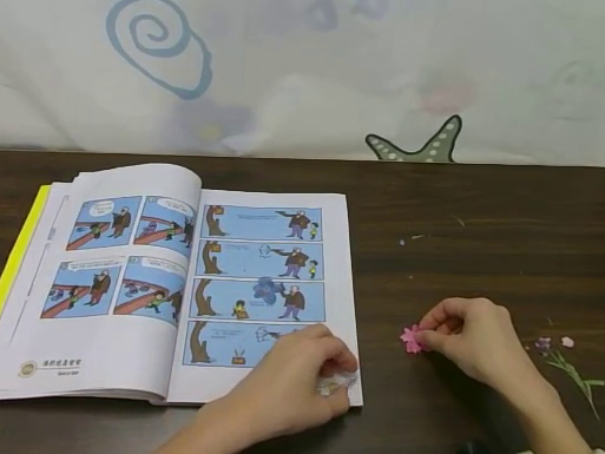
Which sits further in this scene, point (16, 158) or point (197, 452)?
point (16, 158)

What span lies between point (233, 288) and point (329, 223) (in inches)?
4.93

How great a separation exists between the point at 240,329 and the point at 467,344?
0.630ft

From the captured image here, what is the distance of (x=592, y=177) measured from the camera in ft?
2.412

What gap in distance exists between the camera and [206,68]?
1.893ft

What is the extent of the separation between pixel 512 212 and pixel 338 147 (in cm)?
21.9

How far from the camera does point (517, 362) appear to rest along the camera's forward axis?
45.5 cm

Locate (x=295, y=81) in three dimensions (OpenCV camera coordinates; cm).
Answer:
(-0.7, -17.4, 59.7)

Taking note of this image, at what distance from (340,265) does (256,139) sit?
20.0 cm

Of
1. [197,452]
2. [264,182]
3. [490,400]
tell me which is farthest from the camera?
[264,182]

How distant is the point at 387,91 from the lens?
617 mm

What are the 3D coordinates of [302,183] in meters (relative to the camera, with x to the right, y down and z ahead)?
(0.000, -0.057, 0.659)

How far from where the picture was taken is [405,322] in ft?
1.831

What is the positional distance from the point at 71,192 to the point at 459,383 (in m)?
0.425

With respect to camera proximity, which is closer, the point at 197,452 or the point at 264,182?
the point at 197,452

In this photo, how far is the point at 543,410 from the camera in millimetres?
431

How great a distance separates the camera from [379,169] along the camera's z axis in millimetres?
704

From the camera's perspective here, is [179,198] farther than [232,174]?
No

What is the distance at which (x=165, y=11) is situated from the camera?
526 mm

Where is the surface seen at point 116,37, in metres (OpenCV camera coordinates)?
(-0.184, -0.207, 0.541)

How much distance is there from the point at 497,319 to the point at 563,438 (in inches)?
4.01

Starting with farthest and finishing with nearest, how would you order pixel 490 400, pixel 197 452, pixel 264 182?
1. pixel 264 182
2. pixel 490 400
3. pixel 197 452

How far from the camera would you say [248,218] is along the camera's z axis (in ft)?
1.931
